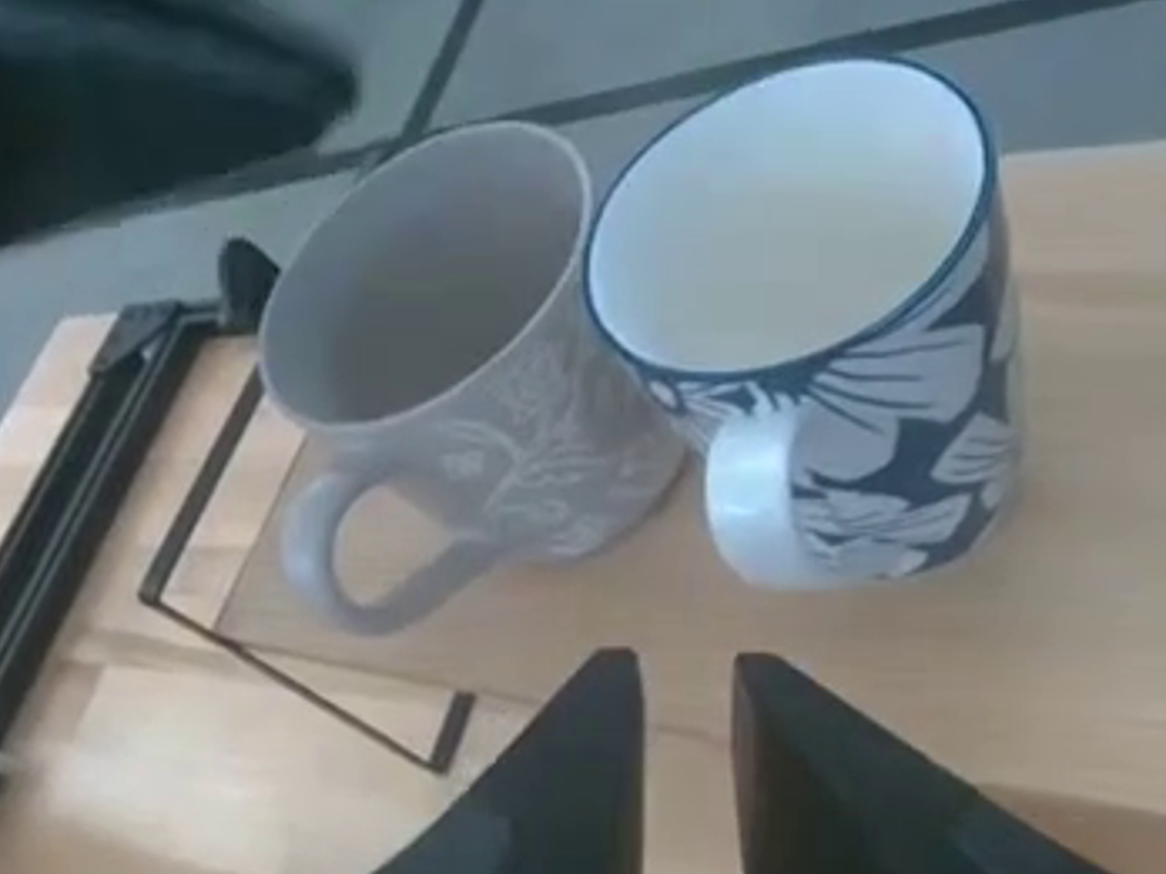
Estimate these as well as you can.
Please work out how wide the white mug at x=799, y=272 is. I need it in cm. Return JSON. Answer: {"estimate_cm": 7.5}
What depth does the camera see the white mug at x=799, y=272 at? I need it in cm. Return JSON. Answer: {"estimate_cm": 22.5}
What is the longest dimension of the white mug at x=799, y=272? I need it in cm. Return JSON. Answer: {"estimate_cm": 11.6}
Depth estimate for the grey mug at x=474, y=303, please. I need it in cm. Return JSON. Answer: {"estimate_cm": 34.2}
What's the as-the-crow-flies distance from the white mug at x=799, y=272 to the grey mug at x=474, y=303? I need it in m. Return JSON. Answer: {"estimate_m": 0.143}
